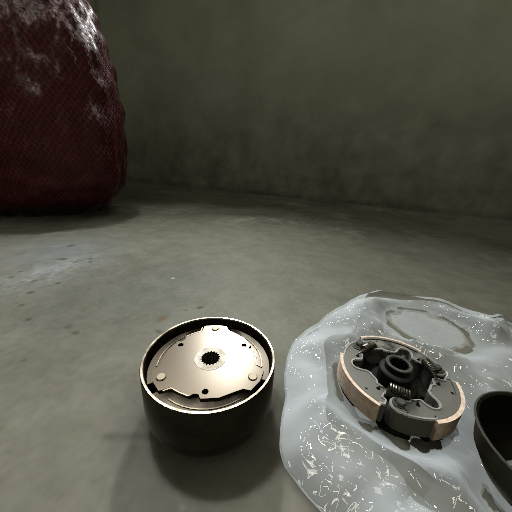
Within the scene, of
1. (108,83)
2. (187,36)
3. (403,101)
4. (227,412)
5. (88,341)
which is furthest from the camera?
(187,36)

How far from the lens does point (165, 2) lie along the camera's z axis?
166.0 centimetres

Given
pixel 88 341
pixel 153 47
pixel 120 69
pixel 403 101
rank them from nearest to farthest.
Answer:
1. pixel 88 341
2. pixel 403 101
3. pixel 153 47
4. pixel 120 69

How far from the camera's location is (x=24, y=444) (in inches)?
7.17

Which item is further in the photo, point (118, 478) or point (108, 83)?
point (108, 83)

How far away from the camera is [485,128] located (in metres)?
1.240

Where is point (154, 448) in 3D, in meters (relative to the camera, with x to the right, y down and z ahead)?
(-0.075, 0.142, 0.184)

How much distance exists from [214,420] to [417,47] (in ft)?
5.867

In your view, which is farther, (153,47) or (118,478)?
(153,47)

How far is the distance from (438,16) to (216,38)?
4.012 ft

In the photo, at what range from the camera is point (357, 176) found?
152.3 cm

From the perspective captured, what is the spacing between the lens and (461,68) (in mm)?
1211

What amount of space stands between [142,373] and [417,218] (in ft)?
4.433

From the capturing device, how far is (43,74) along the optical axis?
654 millimetres

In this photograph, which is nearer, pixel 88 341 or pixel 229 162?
pixel 88 341

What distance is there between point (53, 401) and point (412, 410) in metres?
0.300

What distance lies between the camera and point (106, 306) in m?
0.355

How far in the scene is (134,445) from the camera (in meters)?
0.186

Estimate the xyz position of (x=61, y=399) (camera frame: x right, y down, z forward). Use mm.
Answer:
(-169, 125, 217)

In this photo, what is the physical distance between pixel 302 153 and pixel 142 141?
1.347 m

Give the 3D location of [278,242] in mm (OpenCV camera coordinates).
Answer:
(63, -38, 698)

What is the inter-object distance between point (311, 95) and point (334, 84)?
0.443 feet

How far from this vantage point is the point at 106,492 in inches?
6.25
